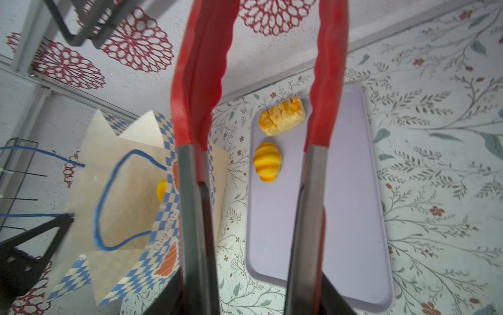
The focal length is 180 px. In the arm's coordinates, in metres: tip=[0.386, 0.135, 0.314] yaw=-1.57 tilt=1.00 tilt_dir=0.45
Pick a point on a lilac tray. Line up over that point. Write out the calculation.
Lilac tray: at (357, 269)
Where the gripper would land: (339, 236)
Error right in the image ≈ 0.017 m
Error up in the image ≈ -0.047 m
Image right, in the arm's axes = (cos(yaw), sin(yaw)) = (cos(-1.57), sin(-1.57)) = (0.001, -1.000)
Image up, in the arm's axes = (-sin(yaw), cos(yaw)) = (1.000, 0.001)
Move = error right × image right + error up × image up = 0.017 × (0.001, -1.000) + (-0.047) × (1.000, 0.001) = (-0.047, -0.017) m
Goal = tip + move = (0.386, 0.135) + (-0.047, -0.017) = (0.339, 0.118) m
Distance to move = √((-0.047)² + (-0.017)²) = 0.050 m
Lined up to begin with (within 0.02 m)? 0.050 ≥ 0.02, so no
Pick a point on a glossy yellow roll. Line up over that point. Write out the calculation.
Glossy yellow roll: at (268, 159)
Where the gripper would land: (339, 236)
Error right in the image ≈ -0.115 m
Error up in the image ≈ 0.152 m
Image right, in the arm's axes = (cos(yaw), sin(yaw)) = (cos(-1.57), sin(-1.57)) = (0.001, -1.000)
Image up, in the arm's axes = (-sin(yaw), cos(yaw)) = (1.000, 0.001)
Move = error right × image right + error up × image up = -0.115 × (0.001, -1.000) + 0.152 × (1.000, 0.001) = (0.152, 0.115) m
Goal = tip + move = (0.386, 0.135) + (0.152, 0.115) = (0.538, 0.250) m
Distance to move = √(0.152² + 0.115²) = 0.191 m
Lined up to begin with (within 0.02 m)? 0.191 ≥ 0.02, so no
